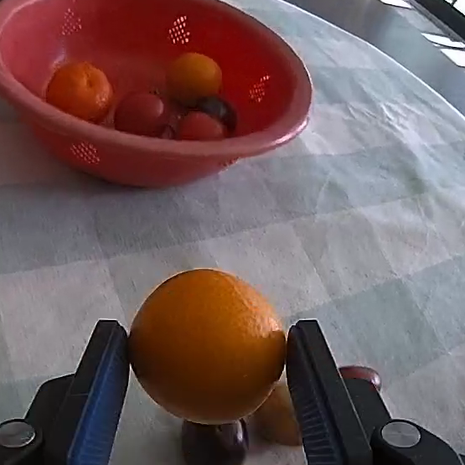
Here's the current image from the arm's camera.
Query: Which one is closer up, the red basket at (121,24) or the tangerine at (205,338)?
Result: tangerine
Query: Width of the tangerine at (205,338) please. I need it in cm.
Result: 3.6
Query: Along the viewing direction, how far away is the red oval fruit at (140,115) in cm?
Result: 29.6
